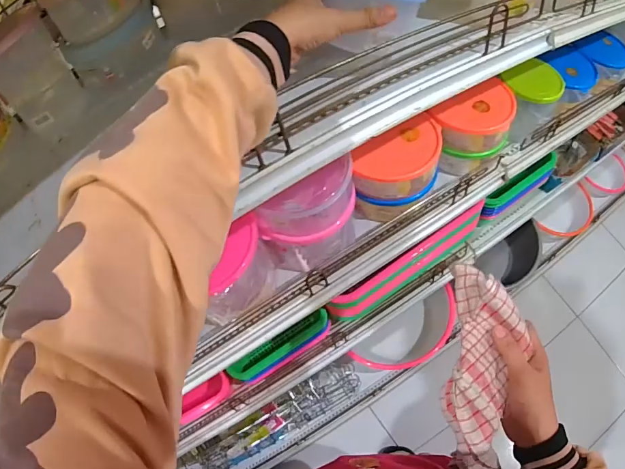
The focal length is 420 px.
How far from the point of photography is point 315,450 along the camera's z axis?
4.163 feet

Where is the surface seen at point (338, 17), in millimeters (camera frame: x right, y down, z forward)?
(17, -180, 313)

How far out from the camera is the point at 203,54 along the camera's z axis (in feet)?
0.77

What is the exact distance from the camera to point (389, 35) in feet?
1.16

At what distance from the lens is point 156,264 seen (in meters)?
0.22

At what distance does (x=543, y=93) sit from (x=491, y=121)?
0.13 metres

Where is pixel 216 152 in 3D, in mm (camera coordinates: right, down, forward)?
(-57, -48, 238)

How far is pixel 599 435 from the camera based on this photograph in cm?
111.2

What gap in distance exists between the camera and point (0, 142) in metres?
0.43

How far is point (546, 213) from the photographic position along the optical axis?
1.30 metres

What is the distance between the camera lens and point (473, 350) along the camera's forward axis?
370 mm

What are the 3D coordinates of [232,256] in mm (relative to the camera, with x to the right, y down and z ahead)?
(-100, 27, 518)

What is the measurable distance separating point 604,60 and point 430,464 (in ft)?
2.77

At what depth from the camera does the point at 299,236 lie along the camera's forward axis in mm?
548

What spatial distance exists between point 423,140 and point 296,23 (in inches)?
13.29
